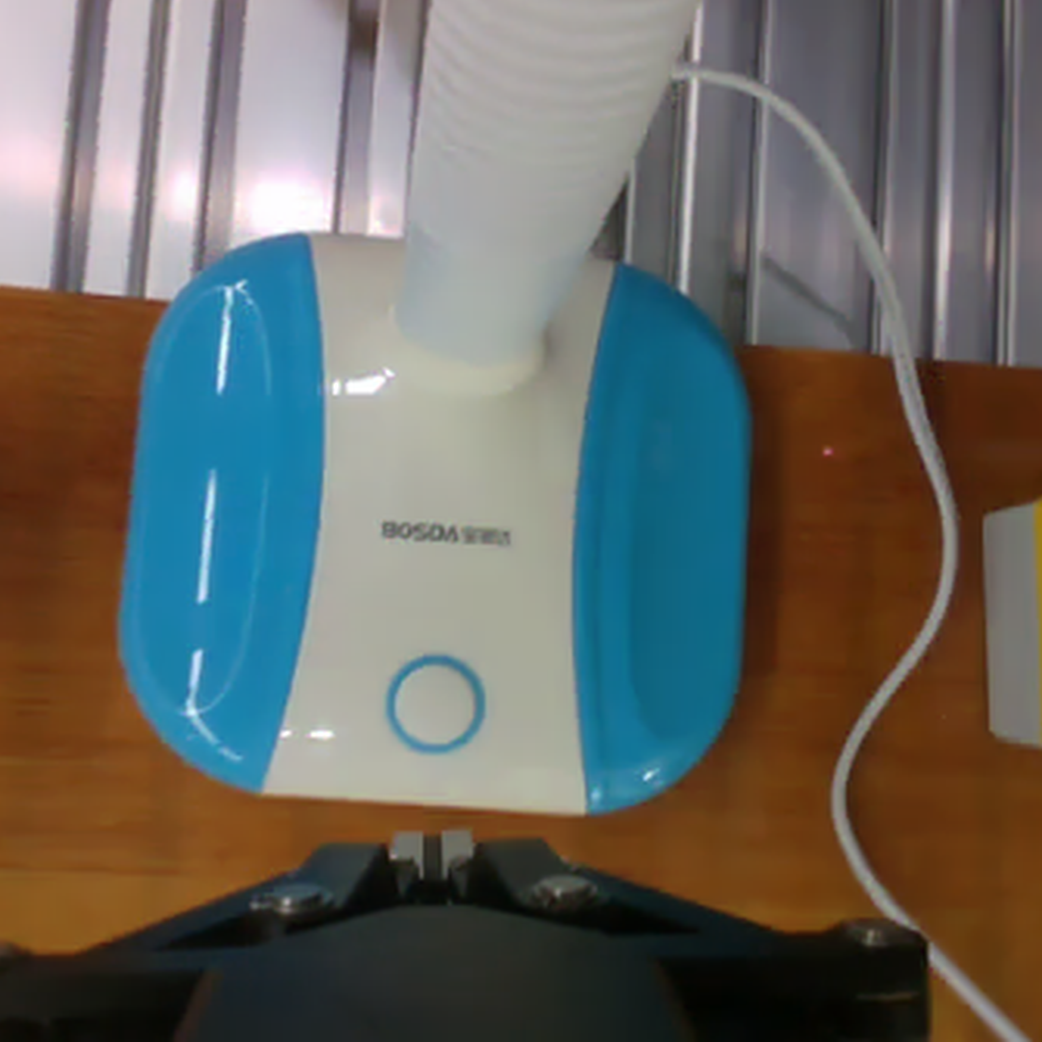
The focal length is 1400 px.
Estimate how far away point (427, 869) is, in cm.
15.5
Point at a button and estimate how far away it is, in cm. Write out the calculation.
Pixel: (437, 688)
Opposite edges: (387, 704), (483, 704)
Size in pixels = 483 - 387 = 96 px
Physical size ≈ 2.6 cm
Distance = focal length · physical size / size in pixels = 1400 · 2.6 / 96 = 37.9 cm
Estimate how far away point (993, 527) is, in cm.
41.3
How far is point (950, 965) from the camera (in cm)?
40.2
